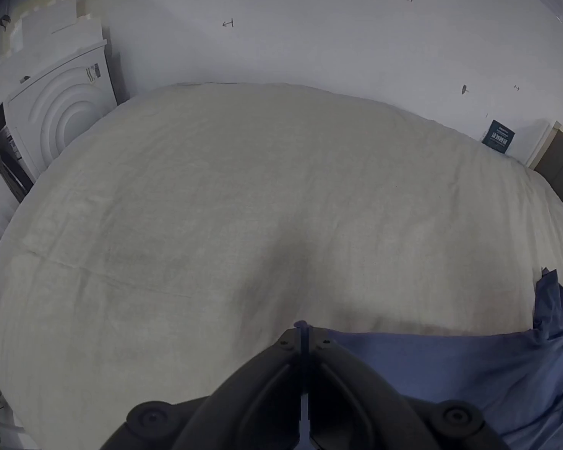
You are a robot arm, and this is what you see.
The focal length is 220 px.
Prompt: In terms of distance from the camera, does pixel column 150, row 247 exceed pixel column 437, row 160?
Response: no

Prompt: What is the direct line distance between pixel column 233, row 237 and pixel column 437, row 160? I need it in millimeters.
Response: 499

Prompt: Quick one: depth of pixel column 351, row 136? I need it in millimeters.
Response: 449

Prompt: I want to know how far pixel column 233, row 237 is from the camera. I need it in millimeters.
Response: 267

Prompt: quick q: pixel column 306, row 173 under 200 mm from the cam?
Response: no

